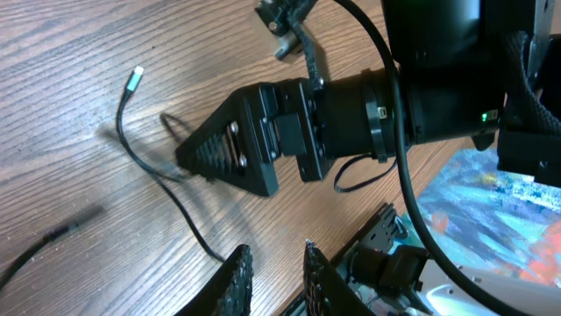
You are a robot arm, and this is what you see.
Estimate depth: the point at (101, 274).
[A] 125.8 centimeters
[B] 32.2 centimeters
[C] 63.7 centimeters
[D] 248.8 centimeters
[B] 32.2 centimeters
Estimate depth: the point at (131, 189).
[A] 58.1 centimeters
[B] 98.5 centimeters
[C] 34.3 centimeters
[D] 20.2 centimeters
[C] 34.3 centimeters
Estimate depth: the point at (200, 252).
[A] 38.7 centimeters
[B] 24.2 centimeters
[A] 38.7 centimeters
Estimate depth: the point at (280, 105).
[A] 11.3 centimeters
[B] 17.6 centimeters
[B] 17.6 centimeters
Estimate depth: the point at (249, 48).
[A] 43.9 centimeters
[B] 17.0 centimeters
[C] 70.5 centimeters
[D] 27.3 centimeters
[A] 43.9 centimeters
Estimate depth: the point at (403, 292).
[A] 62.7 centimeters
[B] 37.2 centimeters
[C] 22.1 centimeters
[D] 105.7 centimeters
[B] 37.2 centimeters
